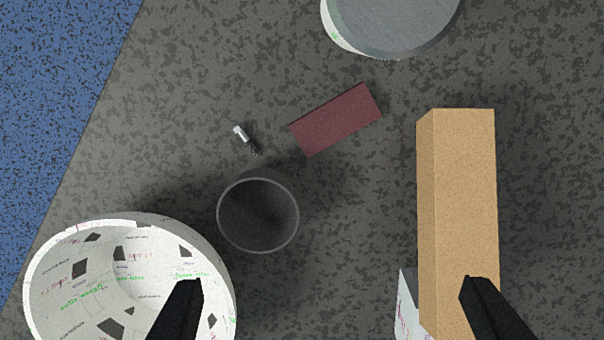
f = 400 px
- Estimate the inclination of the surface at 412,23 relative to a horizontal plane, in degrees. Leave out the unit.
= 0
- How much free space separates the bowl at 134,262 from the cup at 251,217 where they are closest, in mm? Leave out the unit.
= 14
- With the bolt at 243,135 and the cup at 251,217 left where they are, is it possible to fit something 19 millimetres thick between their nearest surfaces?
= Nope.
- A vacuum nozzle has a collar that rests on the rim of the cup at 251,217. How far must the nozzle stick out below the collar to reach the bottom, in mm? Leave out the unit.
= 42
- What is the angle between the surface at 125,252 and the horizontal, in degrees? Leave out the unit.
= 0
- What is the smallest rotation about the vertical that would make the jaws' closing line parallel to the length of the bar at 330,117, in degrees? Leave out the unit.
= 31
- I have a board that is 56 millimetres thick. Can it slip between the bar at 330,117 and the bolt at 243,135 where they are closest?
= Nope.
